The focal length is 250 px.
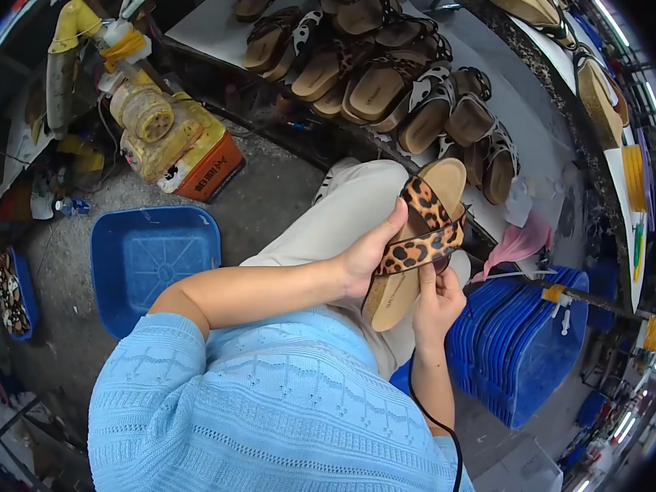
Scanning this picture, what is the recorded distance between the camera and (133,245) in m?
0.838

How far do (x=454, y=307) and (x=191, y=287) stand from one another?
33.3 cm

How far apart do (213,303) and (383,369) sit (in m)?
0.344

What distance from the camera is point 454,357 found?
2.868ft

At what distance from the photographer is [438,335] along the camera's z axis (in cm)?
30.2

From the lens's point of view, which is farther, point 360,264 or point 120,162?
point 120,162

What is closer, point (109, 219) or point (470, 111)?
point (470, 111)

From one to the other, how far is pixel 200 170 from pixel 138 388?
63.3 cm

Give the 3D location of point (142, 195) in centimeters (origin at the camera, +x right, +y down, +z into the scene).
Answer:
(-79.2, -22.4, 85.9)

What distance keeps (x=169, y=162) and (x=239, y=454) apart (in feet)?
2.136

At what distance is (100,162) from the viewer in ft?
2.282

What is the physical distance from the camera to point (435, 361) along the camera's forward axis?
31.0 centimetres

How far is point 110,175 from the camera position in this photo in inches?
31.13

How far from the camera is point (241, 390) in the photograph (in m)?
0.153

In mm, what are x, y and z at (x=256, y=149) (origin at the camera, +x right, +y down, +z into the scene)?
(-274, -380, 916)

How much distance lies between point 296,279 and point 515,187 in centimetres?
63.5

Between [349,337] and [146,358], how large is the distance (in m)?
0.291

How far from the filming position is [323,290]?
29.2 cm

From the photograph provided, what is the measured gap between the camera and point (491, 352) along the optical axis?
0.666 m

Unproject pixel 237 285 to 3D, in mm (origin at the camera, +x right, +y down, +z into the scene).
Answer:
(-106, 45, 279)

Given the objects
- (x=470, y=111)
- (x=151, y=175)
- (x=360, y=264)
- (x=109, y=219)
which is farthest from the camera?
(x=109, y=219)

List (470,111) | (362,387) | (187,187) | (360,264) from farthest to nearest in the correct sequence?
(187,187), (470,111), (360,264), (362,387)

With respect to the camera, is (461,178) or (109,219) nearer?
(461,178)
